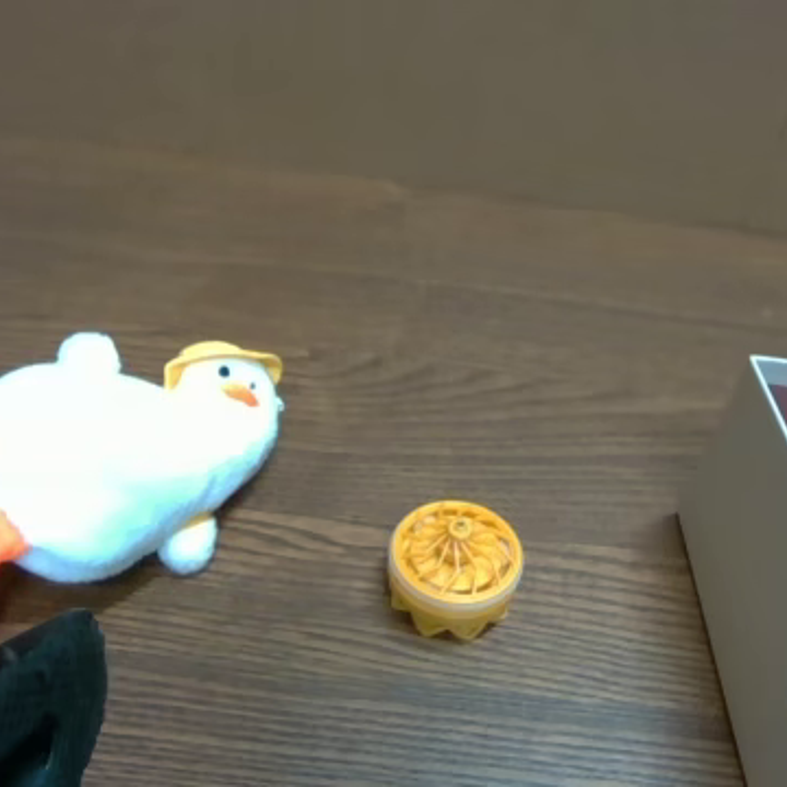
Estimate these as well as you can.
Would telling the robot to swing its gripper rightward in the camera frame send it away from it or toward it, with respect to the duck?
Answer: Away from it.
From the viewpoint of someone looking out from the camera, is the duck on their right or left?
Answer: Left.
